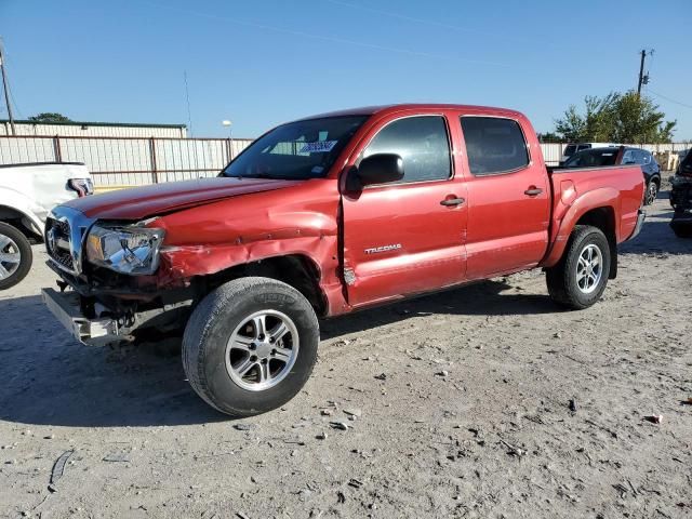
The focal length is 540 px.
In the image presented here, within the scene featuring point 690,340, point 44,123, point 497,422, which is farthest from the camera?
point 44,123

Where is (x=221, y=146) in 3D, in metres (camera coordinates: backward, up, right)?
(-19.92, 4.17, -4.61)

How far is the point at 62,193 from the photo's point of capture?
7.05 meters

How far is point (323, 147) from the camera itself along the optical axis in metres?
3.96

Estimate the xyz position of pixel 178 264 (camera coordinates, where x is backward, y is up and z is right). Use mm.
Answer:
(-3012, -27, -931)

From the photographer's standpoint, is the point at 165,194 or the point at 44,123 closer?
the point at 165,194

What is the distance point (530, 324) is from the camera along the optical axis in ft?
16.5

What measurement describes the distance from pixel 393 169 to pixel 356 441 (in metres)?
1.71

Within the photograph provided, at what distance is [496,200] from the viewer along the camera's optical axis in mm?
4523

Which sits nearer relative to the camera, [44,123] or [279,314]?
[279,314]

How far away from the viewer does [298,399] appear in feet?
11.7

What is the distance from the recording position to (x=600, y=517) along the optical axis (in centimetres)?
234

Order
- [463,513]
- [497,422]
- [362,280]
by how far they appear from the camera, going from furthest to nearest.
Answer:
[362,280] → [497,422] → [463,513]

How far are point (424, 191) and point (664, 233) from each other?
8626mm

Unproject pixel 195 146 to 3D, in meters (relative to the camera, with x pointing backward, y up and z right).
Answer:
(-19.25, 4.03, -5.38)

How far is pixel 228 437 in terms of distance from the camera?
121 inches

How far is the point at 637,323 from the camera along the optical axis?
16.4 ft

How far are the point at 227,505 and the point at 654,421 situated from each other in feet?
8.09

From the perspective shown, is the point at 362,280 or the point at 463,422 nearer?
the point at 463,422

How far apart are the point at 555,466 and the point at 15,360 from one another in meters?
3.95

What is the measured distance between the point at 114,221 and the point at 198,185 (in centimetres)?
89

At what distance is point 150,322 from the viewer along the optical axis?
3240mm

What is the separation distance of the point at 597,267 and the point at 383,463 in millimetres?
3816
